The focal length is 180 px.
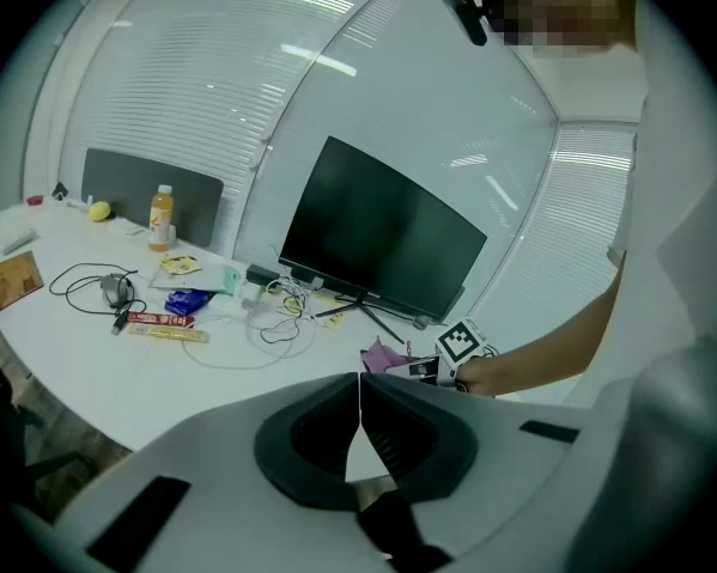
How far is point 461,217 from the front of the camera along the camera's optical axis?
1.705ft

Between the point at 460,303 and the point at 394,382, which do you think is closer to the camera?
the point at 394,382

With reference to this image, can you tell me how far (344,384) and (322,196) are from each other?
0.45m

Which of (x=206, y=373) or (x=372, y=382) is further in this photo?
(x=206, y=373)

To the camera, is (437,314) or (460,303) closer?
(437,314)

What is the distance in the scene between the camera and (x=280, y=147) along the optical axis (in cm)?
46.9

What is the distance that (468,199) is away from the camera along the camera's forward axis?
0.69m

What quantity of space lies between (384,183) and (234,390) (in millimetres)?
563

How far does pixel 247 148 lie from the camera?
43.7cm

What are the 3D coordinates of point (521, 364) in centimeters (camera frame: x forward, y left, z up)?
(20.4, -24.5, -11.9)

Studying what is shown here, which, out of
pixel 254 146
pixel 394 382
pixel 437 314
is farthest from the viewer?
pixel 437 314

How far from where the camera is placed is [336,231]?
0.48 m

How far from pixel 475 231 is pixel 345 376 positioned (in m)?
0.66

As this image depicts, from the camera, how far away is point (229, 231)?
1.755 ft

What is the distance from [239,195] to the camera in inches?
19.51

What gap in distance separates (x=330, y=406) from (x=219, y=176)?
71.4 centimetres

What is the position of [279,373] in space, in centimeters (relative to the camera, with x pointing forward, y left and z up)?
(30.4, 14.8, -16.4)

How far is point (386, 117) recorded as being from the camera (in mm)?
486

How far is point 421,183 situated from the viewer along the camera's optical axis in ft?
2.04

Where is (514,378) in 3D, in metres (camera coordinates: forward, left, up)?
(0.207, -0.238, -0.142)

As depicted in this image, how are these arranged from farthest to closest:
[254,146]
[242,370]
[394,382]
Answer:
[254,146], [242,370], [394,382]

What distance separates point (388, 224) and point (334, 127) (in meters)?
0.38

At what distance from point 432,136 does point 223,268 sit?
2.770ft
